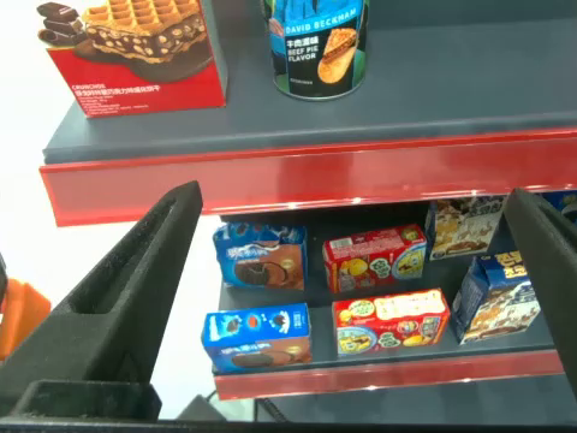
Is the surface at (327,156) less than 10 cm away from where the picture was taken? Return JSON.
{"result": false}
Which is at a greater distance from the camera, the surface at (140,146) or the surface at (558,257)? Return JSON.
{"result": "surface at (140,146)"}
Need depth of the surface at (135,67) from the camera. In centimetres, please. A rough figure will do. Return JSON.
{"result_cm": 24}
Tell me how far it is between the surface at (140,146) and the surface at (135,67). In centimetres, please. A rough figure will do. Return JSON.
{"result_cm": 5}
